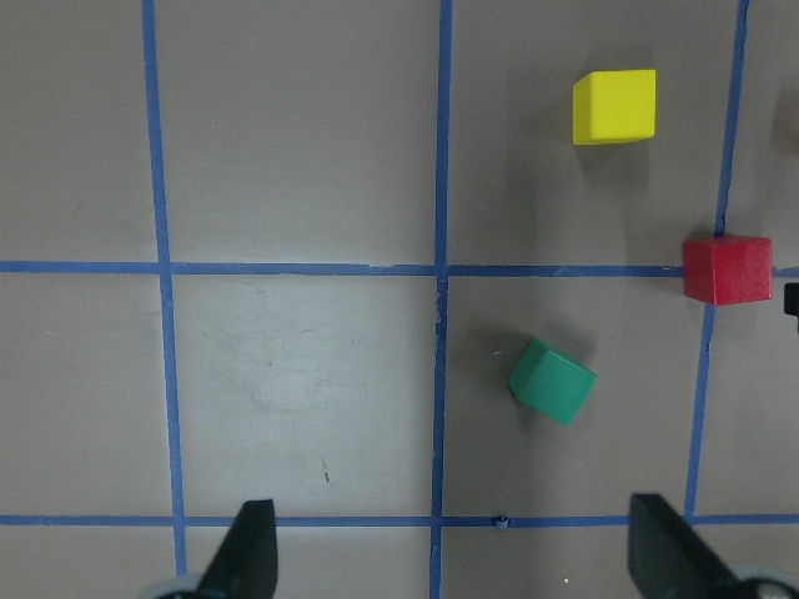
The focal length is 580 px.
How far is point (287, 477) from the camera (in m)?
0.535
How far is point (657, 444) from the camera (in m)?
0.537
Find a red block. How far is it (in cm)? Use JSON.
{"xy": [728, 268], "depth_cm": 46.0}
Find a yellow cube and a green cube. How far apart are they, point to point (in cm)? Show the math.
Yellow cube: at (614, 100), depth ≈ 43.4 cm
Green cube: at (547, 381), depth ≈ 46.8 cm
Gap across the image ≈ 22.0 cm
Depth gap = 46.8 - 43.4 = 3.4 cm
Distance = √(gap across the image² + depth gap²) = √(22.0² + 3.4²) = 22.3 cm
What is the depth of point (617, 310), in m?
0.514
